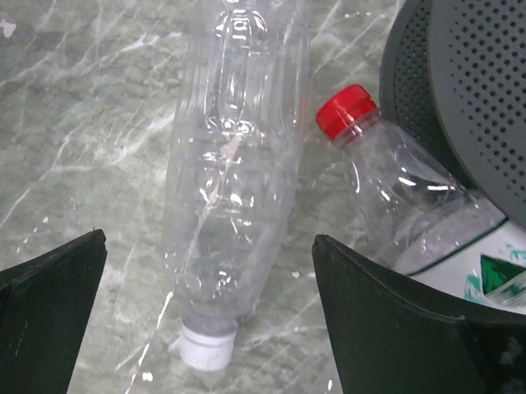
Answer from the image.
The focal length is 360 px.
farther one between the cap at 351,104 and the black perforated disc at 496,37 = cap
the cap at 351,104 width (real) (centimetres) = 1.9
the cap at 351,104 → the black perforated disc at 496,37 length (centimetres) = 6.8
